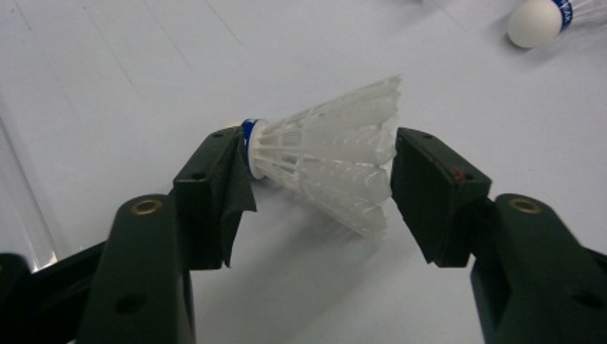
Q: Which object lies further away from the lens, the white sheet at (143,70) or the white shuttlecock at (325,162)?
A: The white sheet, it's more distant.
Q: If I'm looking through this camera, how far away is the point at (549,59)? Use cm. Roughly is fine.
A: I'd estimate 19 cm.
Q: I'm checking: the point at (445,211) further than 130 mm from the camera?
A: no
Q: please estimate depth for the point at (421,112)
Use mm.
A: It's 168 mm away.
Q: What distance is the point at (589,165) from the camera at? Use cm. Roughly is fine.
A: Somewhere near 16 cm.
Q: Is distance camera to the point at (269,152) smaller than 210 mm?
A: yes
